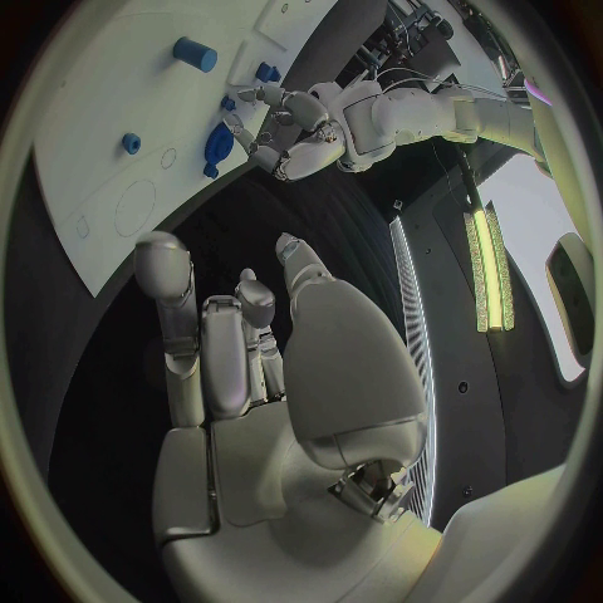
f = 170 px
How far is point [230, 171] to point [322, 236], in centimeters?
76.8 cm
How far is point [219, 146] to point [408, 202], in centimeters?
340.8 cm
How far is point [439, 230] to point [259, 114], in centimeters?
262.9 cm
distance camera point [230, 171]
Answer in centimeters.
35.6 cm
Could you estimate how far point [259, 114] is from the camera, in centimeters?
26.1 cm
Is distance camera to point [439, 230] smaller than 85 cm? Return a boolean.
false
